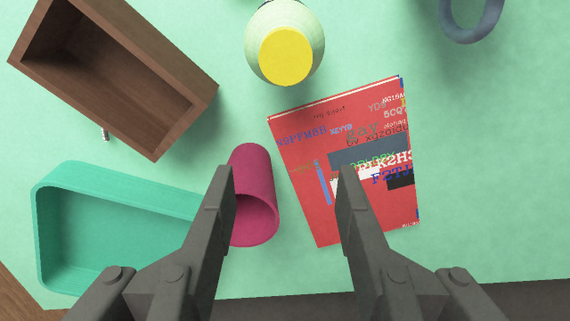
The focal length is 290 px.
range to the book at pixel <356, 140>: 31 centimetres
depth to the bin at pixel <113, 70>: 27 centimetres
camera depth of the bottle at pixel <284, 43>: 16 centimetres
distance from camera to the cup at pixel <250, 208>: 30 centimetres
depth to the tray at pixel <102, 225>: 37 centimetres
